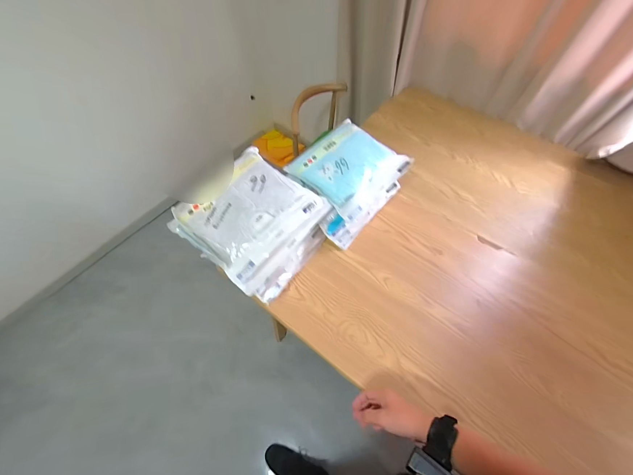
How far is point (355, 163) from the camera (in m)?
0.808
